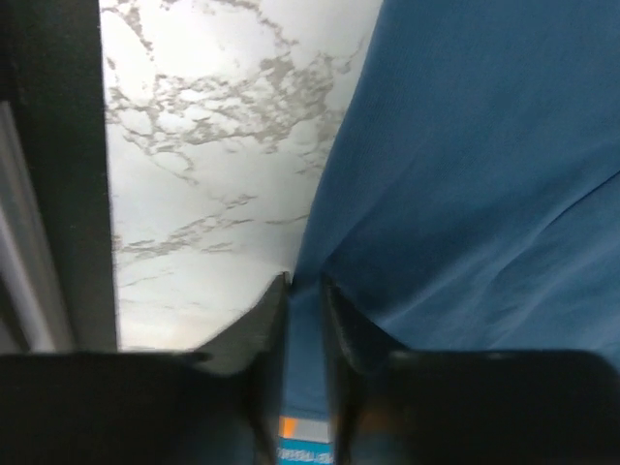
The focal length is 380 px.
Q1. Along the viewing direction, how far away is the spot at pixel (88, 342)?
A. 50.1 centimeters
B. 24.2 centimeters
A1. B. 24.2 centimeters

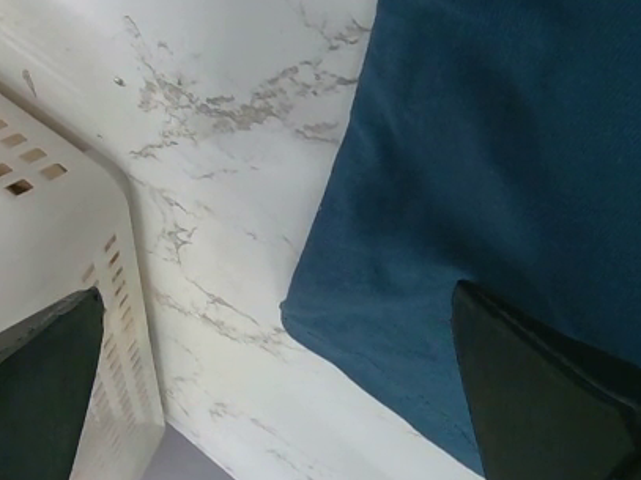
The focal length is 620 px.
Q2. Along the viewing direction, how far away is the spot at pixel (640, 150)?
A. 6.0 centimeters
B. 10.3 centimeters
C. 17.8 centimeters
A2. B. 10.3 centimeters

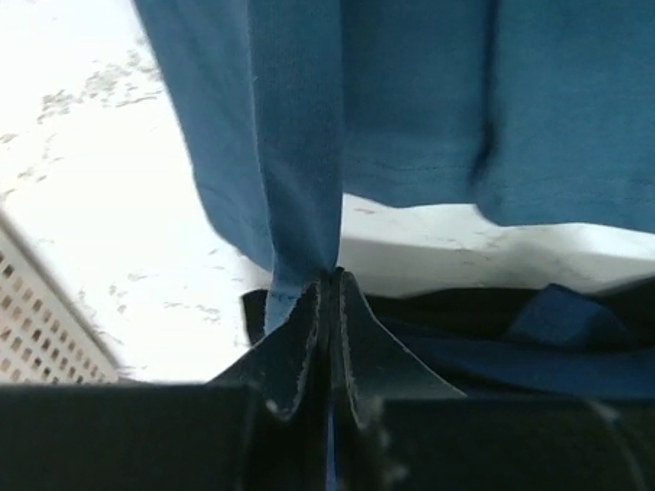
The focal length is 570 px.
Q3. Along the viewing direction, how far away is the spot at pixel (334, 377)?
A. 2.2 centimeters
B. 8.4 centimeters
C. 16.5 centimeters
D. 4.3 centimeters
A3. B. 8.4 centimeters

